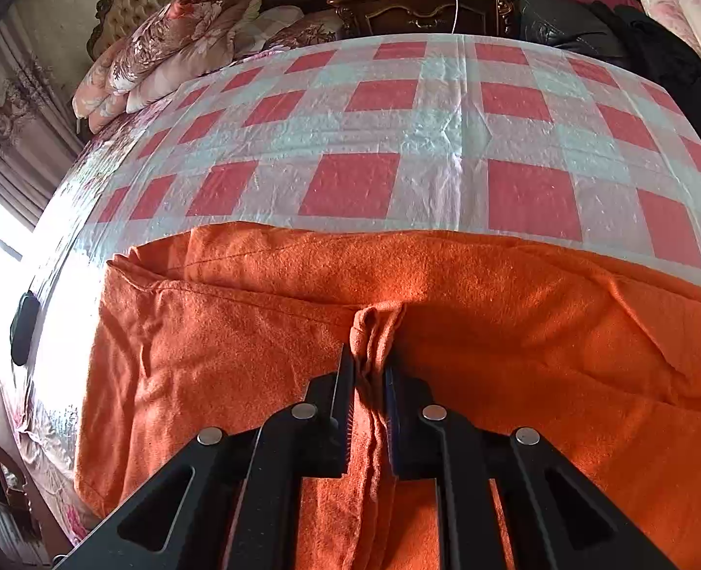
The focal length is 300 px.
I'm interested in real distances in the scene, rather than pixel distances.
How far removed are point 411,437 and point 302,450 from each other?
0.028m

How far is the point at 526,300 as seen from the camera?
0.099m

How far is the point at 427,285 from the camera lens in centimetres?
11.0

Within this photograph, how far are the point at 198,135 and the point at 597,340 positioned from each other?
0.401m

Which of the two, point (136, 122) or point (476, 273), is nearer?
point (476, 273)

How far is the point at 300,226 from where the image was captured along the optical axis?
0.181 metres

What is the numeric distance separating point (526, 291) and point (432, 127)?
0.148 m

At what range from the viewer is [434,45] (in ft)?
0.838

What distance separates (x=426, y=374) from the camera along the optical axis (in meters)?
0.111

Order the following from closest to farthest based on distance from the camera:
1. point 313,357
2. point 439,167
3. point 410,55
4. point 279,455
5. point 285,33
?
point 279,455, point 313,357, point 439,167, point 410,55, point 285,33

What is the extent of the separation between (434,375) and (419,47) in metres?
0.346

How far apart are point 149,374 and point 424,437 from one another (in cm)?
16.9

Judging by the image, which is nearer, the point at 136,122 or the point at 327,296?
the point at 327,296

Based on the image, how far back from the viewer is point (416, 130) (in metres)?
0.193

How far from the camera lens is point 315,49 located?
32.2cm

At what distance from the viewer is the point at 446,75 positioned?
22.0 cm

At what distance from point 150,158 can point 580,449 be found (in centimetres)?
49.6

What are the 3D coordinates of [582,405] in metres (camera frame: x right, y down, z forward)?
(0.090, 0.049, 0.085)

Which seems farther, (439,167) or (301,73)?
(301,73)

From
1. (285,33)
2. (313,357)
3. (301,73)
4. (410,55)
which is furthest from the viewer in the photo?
(285,33)

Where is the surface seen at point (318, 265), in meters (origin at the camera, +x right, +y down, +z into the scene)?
(-0.014, -0.008, 0.129)

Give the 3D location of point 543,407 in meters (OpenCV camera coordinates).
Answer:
(0.074, 0.048, 0.092)

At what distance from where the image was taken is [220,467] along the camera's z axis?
57 millimetres
